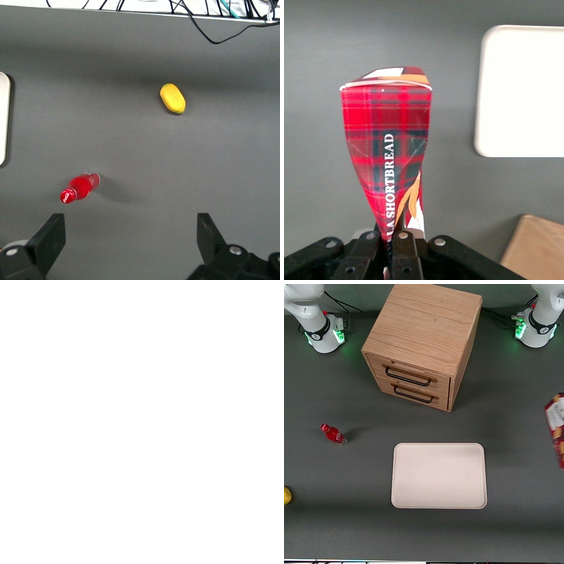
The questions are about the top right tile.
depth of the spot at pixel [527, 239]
Around 52.5 centimetres.
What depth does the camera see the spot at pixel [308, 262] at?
The spot at pixel [308, 262] sits about 9.1 centimetres away.
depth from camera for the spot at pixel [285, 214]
Estimated at 48.9 centimetres.
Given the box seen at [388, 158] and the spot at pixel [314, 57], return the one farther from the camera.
The spot at pixel [314, 57].
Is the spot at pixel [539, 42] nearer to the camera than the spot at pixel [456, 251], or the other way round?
The spot at pixel [456, 251] is nearer the lens.
